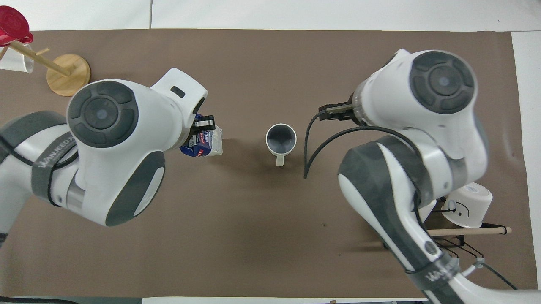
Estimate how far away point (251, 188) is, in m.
0.844
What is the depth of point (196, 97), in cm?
43.4
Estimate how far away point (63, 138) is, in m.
0.328
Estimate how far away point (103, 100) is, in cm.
28.9
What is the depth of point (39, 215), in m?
0.841
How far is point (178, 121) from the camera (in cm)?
40.2
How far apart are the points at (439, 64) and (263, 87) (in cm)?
62.4
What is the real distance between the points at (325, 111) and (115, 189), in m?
0.382
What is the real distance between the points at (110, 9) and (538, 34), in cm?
133.2
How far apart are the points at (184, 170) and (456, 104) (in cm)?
71.7
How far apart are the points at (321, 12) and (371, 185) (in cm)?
75.6
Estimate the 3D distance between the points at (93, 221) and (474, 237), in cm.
94.5
